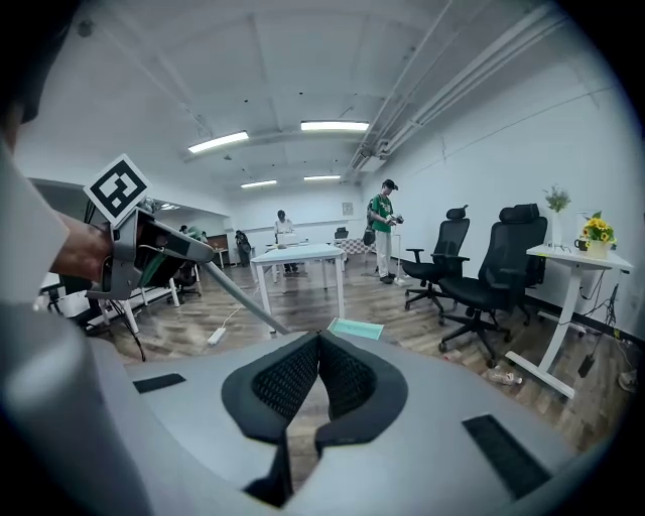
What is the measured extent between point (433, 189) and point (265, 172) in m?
5.018

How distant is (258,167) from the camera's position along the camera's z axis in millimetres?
4358

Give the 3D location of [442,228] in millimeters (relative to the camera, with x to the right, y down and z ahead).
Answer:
(1560, -351, 1623)

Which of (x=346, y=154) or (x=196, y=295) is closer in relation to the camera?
(x=196, y=295)

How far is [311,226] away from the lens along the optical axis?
6.051m

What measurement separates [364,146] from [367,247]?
261.1 centimetres

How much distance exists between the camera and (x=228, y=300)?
2.174 metres

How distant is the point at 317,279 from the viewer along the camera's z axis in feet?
10.047

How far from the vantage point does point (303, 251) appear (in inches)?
58.70

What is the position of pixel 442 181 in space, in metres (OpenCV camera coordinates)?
(2.208, -1.336, 2.153)

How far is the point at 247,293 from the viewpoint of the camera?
2.482 m

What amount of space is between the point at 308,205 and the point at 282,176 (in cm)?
147.1

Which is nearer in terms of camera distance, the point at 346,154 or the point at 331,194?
the point at 346,154

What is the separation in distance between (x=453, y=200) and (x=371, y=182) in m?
3.433

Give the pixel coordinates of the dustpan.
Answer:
(355,330)

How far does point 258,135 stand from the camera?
287.9 cm

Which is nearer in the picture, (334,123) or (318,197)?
(334,123)

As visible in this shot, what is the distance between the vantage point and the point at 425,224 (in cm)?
279.9
